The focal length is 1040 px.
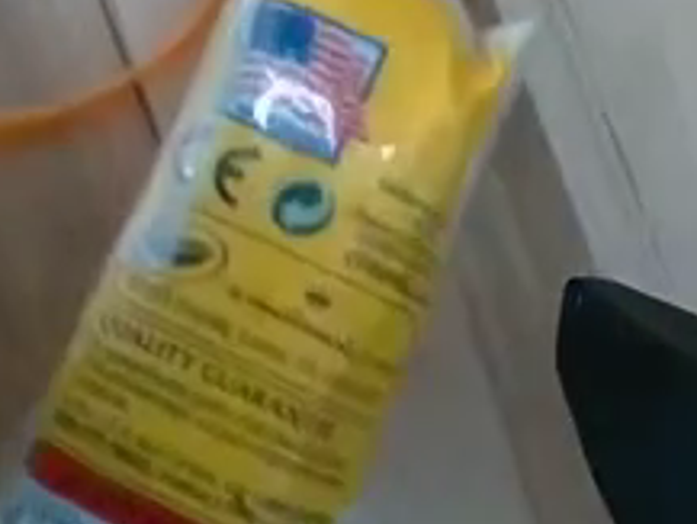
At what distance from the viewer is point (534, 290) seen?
0.425 feet

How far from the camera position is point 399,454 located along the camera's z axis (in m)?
0.124

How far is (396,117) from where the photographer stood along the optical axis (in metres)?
0.102

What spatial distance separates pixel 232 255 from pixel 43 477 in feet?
0.088

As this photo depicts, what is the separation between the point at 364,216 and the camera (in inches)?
3.98

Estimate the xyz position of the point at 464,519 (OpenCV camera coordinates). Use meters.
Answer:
(0.012, 0.029, 0.126)

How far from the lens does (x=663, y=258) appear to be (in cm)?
13.4

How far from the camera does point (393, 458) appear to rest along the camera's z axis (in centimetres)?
12.4

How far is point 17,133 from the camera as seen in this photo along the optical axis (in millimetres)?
114

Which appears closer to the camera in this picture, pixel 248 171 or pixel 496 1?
pixel 248 171

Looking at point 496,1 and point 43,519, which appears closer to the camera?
point 43,519

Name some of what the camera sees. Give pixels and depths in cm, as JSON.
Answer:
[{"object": "yellow-and-white packet", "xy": [229, 329], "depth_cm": 9.7}]

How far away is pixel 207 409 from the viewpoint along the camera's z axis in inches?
3.81

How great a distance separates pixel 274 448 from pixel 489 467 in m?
0.037

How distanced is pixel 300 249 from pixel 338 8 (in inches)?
0.95

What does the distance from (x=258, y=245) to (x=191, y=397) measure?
0.050 ft

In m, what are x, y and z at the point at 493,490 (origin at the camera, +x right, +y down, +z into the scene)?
(0.016, 0.026, 0.127)
